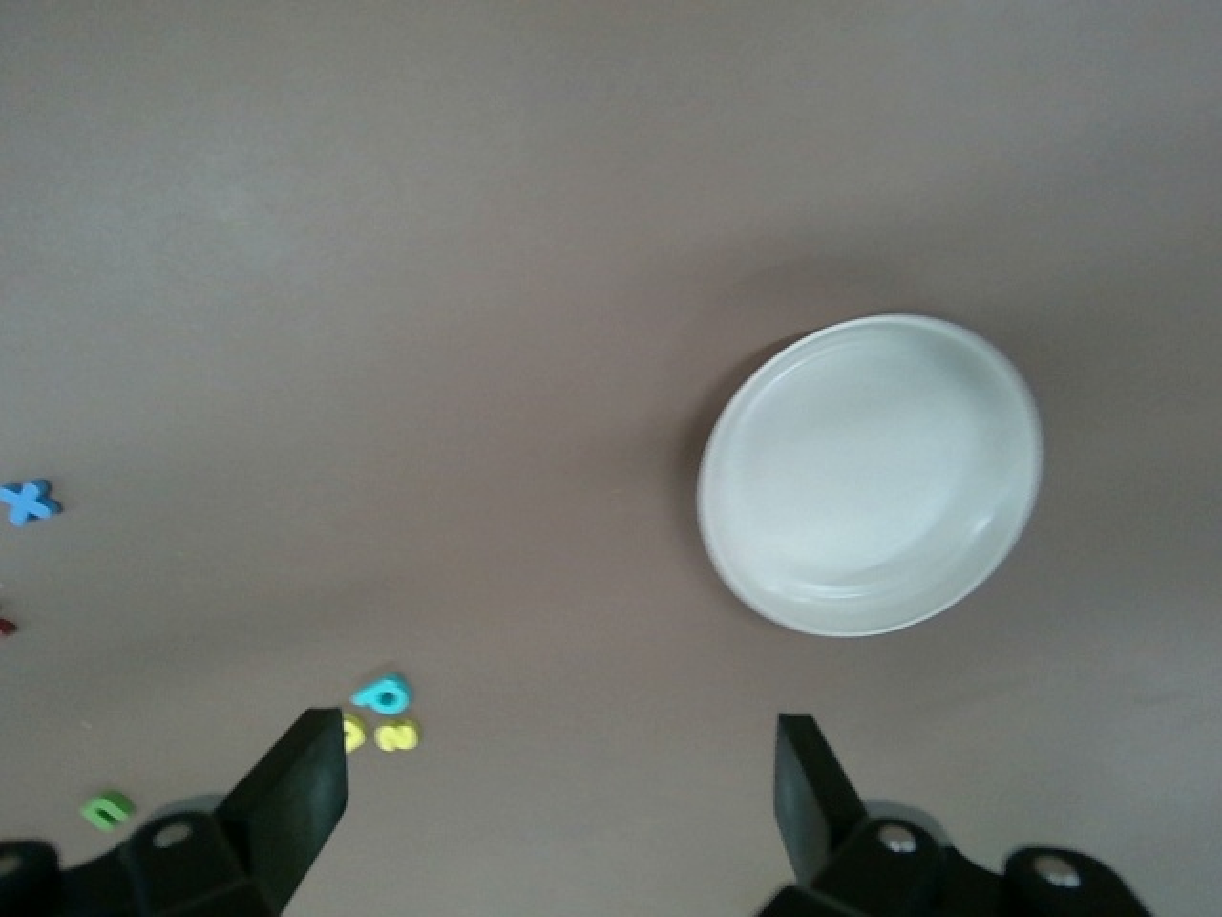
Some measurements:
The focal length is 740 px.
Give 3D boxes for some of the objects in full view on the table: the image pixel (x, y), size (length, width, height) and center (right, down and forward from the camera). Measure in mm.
1. white plate: [877, 470], [195, 190, 20], [151, 15, 439] mm

